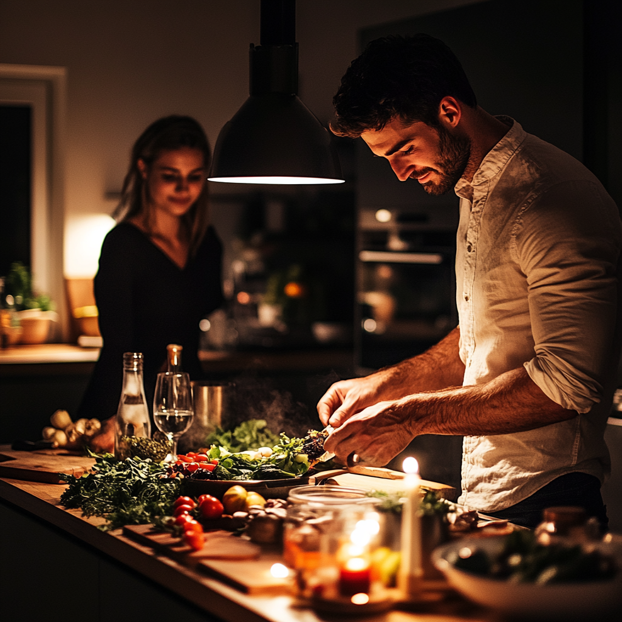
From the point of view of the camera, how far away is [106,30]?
4.56 meters

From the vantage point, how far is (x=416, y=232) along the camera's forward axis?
392 cm

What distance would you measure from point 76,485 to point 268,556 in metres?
0.54

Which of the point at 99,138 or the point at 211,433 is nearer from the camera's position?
the point at 211,433

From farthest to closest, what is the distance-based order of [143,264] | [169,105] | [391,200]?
1. [169,105]
2. [391,200]
3. [143,264]

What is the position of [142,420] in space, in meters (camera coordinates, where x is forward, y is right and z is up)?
(2.07, -0.39, -0.25)

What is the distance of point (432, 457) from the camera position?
354 cm

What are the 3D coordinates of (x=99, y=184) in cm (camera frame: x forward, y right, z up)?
(457, -107, 64)

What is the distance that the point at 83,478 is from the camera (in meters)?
1.80

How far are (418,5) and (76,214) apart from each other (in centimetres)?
214

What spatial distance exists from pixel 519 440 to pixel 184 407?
0.76 meters

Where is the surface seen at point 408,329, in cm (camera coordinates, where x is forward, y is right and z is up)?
(441, 48, -9)

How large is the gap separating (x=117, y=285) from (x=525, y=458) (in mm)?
1569

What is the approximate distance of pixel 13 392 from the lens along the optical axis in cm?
371

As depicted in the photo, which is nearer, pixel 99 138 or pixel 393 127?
pixel 393 127

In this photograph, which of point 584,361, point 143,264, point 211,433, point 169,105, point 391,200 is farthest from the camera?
point 169,105

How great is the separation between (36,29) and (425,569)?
3914mm

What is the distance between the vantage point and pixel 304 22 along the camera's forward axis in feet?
16.2

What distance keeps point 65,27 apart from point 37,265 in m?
1.19

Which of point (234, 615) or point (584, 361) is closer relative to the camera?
point (234, 615)

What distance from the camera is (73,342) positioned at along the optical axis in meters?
4.59

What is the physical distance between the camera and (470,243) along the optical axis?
199cm

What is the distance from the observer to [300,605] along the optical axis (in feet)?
3.94
